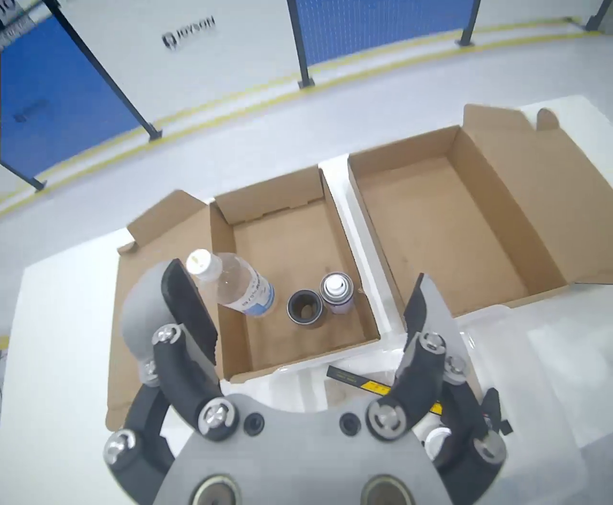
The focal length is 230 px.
Find a spray can and give the pixel.

<337, 293>

which of the point at <206, 79> and the point at <321, 228> does the camera see from farther away

point at <206, 79>

Would you say the point at <518, 102> sits under 0.7 m away from the camera?

no

